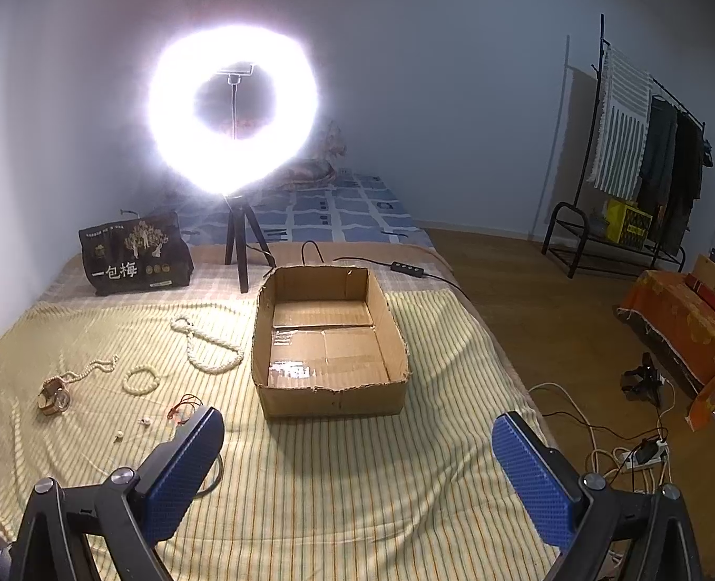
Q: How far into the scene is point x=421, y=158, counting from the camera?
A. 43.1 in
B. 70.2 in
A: B.
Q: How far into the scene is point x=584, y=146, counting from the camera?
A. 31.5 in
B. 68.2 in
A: B.
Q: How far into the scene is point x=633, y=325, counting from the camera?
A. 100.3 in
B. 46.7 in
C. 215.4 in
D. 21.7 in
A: B.
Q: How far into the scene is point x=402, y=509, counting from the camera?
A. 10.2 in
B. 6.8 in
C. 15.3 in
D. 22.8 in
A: A.
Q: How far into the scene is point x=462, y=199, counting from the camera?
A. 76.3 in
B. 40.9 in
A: A.
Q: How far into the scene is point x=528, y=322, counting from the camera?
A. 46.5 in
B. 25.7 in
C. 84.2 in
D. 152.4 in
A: A.
